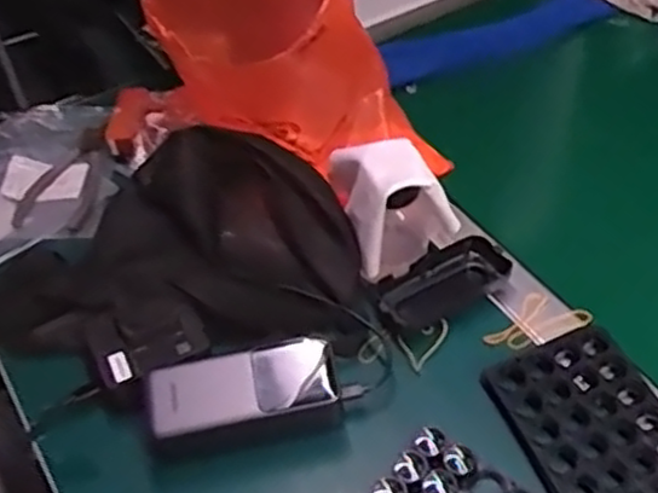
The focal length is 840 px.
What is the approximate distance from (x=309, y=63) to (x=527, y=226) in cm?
81.8

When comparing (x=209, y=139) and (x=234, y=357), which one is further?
(x=209, y=139)

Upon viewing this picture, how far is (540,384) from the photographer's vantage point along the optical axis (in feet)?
1.964

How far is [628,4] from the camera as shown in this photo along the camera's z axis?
90.9cm

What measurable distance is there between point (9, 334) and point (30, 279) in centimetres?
4.9

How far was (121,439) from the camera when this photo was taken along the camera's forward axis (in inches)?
23.81

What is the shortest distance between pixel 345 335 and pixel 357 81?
0.206m

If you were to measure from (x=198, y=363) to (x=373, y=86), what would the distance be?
11.10 inches

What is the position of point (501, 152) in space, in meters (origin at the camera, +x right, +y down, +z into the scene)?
(0.267, -0.145, 1.278)

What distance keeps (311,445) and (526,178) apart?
81.0cm

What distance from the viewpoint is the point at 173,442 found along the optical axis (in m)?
0.573

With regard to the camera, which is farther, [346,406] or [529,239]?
[529,239]

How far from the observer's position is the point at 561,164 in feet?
4.142

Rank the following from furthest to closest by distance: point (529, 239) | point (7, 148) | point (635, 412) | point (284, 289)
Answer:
point (529, 239)
point (7, 148)
point (284, 289)
point (635, 412)

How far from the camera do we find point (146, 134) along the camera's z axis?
0.793 m

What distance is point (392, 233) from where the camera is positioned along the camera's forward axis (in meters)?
0.682

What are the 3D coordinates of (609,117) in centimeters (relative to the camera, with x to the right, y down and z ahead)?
(37.7, -17.3, 109.9)

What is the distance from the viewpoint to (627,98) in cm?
103.5

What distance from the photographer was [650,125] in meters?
1.024

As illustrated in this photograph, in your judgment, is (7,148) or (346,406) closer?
(346,406)

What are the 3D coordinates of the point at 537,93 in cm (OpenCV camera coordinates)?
(30.0, -22.0, 118.2)

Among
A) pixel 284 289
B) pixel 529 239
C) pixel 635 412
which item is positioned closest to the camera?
pixel 635 412

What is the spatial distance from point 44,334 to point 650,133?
762 millimetres
